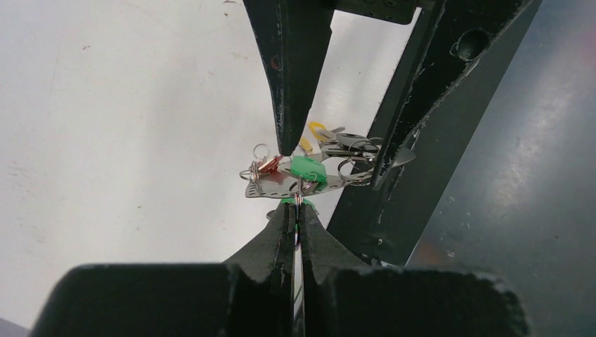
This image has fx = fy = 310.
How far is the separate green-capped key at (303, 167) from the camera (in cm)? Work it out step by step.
Real size ≈ 1.9 cm
Edge pixels: (291, 165), (326, 172)
Size in the image = √((326 - 291)² + (172 - 165)²) = 36 px
Depth = focal length · real size / size in the image = 310 · 1.9 / 36 = 16.4 cm
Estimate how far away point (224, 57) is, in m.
0.409
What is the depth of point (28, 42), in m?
0.424
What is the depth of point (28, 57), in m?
0.428
